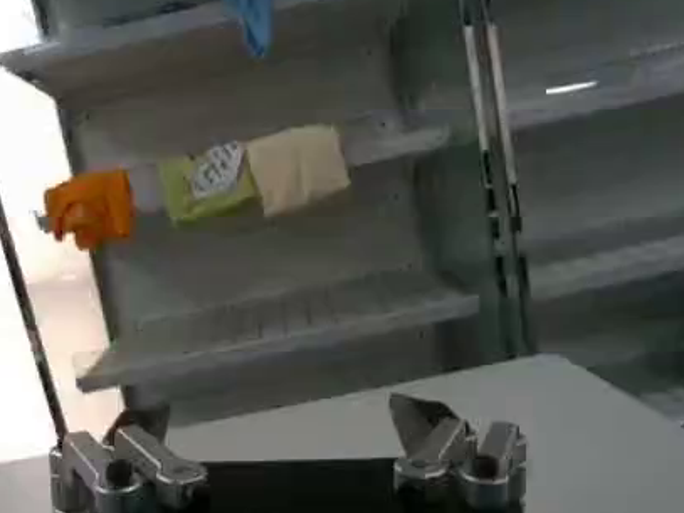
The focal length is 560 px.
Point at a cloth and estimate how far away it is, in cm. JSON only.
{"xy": [294, 158], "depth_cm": 115.5}
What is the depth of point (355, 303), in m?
1.342
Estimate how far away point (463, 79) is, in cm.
105.1
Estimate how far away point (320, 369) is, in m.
1.585
